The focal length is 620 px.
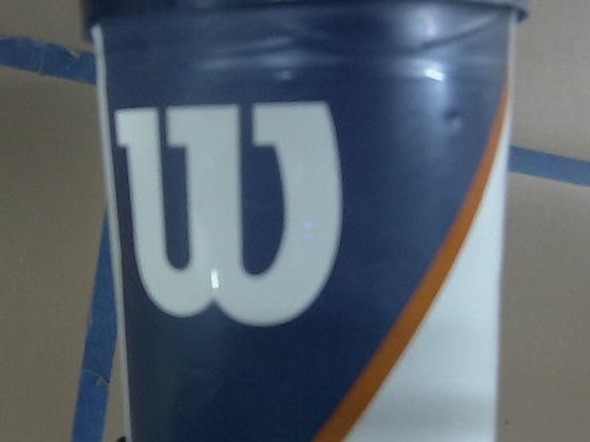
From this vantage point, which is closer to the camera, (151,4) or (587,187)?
(151,4)

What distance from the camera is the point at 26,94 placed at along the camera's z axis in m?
0.19

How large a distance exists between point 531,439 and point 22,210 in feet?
0.73

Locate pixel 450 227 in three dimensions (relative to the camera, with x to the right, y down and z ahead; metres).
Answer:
(0.022, 0.001, 0.092)

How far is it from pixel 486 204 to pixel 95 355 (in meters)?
0.15

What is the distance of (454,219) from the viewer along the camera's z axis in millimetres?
92

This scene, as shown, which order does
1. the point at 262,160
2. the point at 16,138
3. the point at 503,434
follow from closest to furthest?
1. the point at 262,160
2. the point at 16,138
3. the point at 503,434

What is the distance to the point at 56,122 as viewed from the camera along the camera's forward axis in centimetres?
19.4

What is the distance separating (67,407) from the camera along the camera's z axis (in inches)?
7.96

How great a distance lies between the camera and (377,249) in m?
0.09

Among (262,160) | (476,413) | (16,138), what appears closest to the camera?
(262,160)

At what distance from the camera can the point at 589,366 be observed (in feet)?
0.90

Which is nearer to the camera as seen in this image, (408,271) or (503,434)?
(408,271)

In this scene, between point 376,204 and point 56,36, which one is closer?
point 376,204

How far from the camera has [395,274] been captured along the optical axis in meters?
0.09

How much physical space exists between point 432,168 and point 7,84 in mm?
152

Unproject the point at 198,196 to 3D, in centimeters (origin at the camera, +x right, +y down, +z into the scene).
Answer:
(-1.4, -0.3, 8.7)

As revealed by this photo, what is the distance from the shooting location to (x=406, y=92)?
8.5cm

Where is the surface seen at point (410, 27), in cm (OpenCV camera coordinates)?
(1.5, -2.6, 8.4)

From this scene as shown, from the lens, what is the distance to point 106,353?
0.20m

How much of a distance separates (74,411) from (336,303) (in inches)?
5.93

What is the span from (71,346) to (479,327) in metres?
0.14
